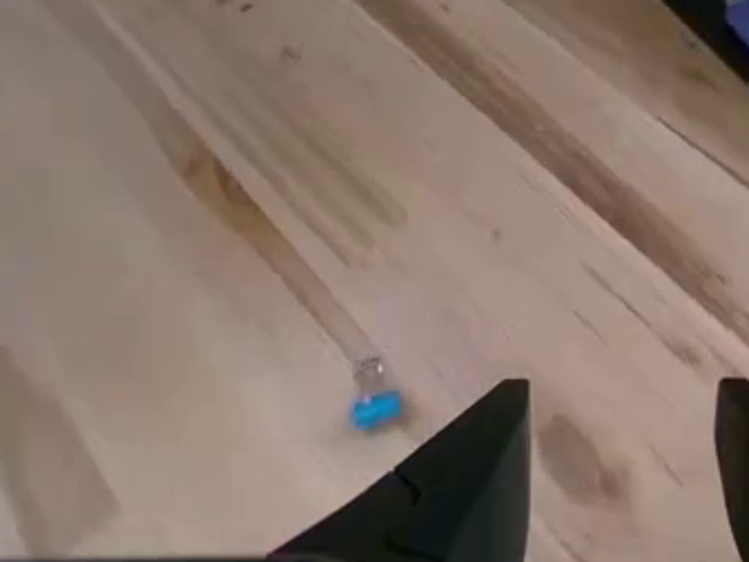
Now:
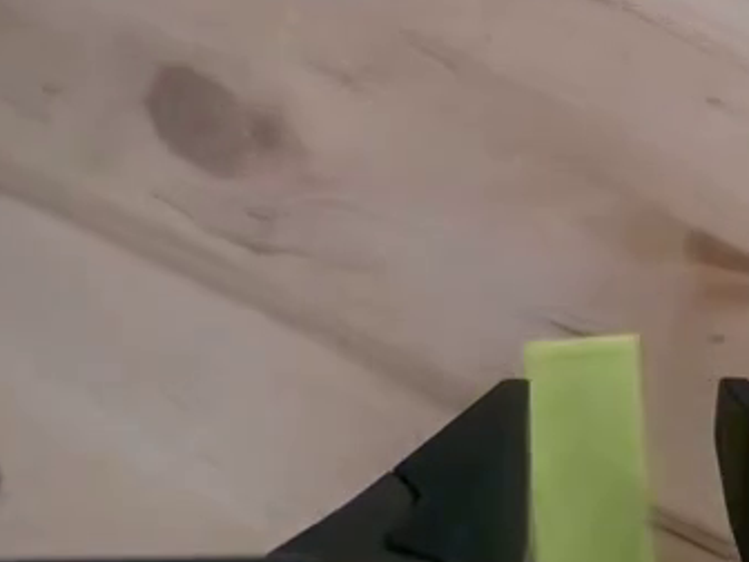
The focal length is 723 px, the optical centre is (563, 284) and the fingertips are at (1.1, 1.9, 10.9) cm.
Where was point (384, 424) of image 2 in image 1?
out of view
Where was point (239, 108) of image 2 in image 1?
[597, 462]
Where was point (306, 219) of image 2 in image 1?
[614, 552]
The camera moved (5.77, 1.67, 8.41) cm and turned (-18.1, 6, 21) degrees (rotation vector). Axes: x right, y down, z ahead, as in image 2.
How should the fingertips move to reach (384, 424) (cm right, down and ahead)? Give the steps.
Match in image 1: out of view, so can't triangulate
Depth ~ 13.5 cm
Right of the camera = (x - centre x) * depth / focal length = (384 - 563) * 13.5 / 723 = -3.3 cm
Down from the camera = (y - centre y) * depth / focal length = (424 - 284) * 13.5 / 723 = 2.6 cm
Offset = (right, down, depth) - fingertips = (-3.3, 2.6, 13.5) - (1.1, 1.9, 10.9) = (-4.4, 0.7, 2.6) cm
Between the fingers? no
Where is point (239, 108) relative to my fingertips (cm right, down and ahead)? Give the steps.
Match in image 1: (597, 462)
Lens distortion: small
Without the rotation = (597, 462) rotated by (18.1, -6, -21) degrees = (541, 225)
Shift in x = 541 - 239 = 302 px
Pixels from centre = 541 - 563 = -22 px
Depth = (focal length * move right - pixels from centre * move ahead) / shift = (723 * 5.77 - (-22) * 8.41) / 302 = (4171.71 - (-185.02)) / 302 = 4356.73 / 302 = 14.4 cm
Right of the camera = (x - centre x) * depth / focal length = (239 - 563) * 14.4 / 723 = -6.5 cm
Down from the camera = (y - centre y) * depth / focal length = (108 - 284) * 14.4 / 723 = -3.5 cm
Offset = (right, down, depth) - fingertips = (-6.5, -3.5, 14.4) - (1.1, 1.9, 10.9) = (-7.6, -5.4, 3.5) cm
Between the fingers? no
